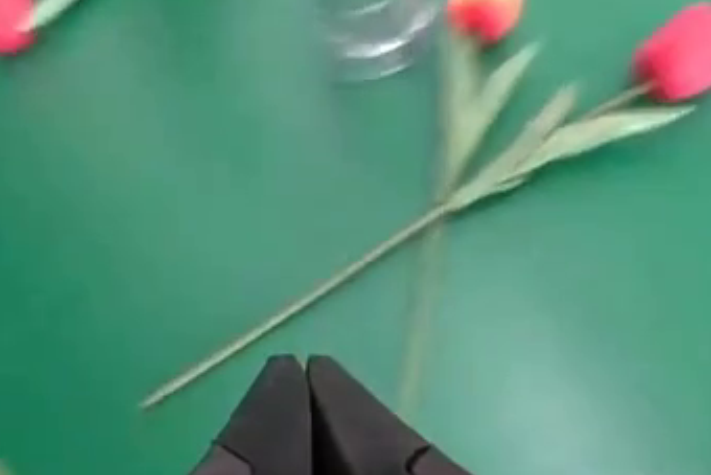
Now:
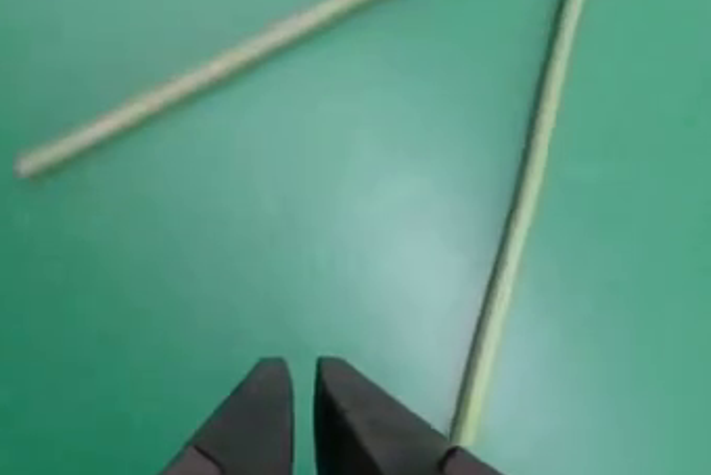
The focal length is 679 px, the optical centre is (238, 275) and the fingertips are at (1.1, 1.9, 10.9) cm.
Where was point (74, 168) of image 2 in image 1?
[169, 402]
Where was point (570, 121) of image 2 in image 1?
[430, 370]
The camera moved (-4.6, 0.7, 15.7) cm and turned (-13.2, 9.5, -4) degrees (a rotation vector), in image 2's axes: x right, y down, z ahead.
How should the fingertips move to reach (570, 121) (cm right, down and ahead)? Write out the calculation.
In image 1: (430, 370)
Lens distortion: small
With the camera's turn undone = (430, 370) rotated by (13.2, -9.5, 4) degrees = (310, 221)
Parallax in x = 310 - 570 = -260 px
Pixels from centre = 310 - 238 = 72 px
Depth = (focal length · move right - pixels from centre · move ahead) / parallax = (679 · (-4.6) - 72 · 15.7) / (-260) = (-3123.4 - 1130.4) / (-260) = -4253.8 / (-260) = 16.4 cm
Right of the camera = (x - centre x) · depth / focal length = (570 - 238) · 16.4 / 679 = 8.0 cm
Down from the camera = (y - centre y) · depth / focal length = (121 - 275) · 16.4 / 679 = -3.7 cm
From the fingertips = (right, down, depth) - fingertips = (8.0, -3.7, 16.4) - (1.1, 1.9, 10.9) = (6.9, -5.6, 5.5) cm
Would the fingertips close on that exact spot? no
